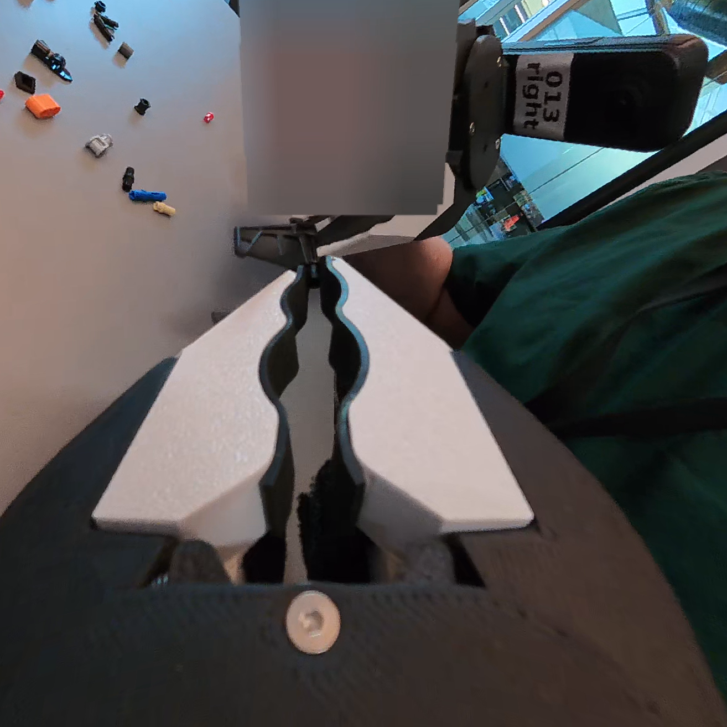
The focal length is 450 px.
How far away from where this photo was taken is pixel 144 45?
0.975 feet

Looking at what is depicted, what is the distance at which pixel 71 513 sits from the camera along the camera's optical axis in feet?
0.21

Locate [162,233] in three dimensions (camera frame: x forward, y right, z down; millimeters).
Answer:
(233, -115, -75)

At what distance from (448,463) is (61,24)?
0.34 meters

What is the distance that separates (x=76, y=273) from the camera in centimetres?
17.8

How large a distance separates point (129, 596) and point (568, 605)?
5.2 cm

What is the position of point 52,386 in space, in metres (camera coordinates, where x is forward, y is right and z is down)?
(0.154, -0.115, 0.007)

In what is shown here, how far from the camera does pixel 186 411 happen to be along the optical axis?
0.260 feet

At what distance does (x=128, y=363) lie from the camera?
18.4cm

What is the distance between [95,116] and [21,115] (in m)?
0.05

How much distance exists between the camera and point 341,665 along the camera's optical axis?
0.165ft

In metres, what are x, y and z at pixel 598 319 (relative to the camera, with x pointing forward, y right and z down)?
(0.322, 0.156, -0.035)

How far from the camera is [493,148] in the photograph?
240 mm

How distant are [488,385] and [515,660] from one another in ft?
0.16

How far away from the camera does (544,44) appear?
217mm

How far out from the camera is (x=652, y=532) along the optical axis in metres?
0.26
